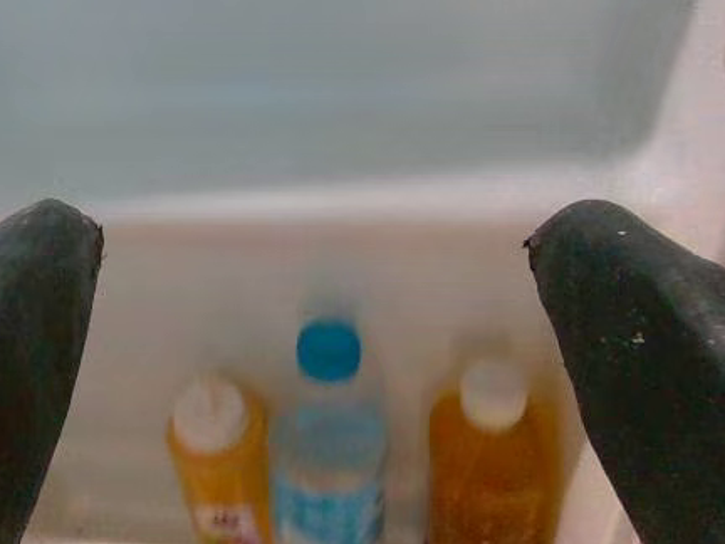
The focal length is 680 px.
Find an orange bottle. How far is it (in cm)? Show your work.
Pixel: (490, 472)
Endpoints: (431, 469), (565, 473)
Size in pixels = √((565 - 431)² + (473 - 469)²) = 134 px
Actual size ≈ 6.0 cm
Distance from the camera = focal length · actual size / size in pixels = 680 · 6.0 / 134 = 30.4 cm
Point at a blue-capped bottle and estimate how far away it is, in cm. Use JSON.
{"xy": [326, 462], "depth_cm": 32.0}
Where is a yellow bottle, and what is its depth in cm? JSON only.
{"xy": [220, 462], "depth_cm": 34.8}
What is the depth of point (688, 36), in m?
0.18
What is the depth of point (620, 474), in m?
0.08
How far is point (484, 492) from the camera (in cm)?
30.9
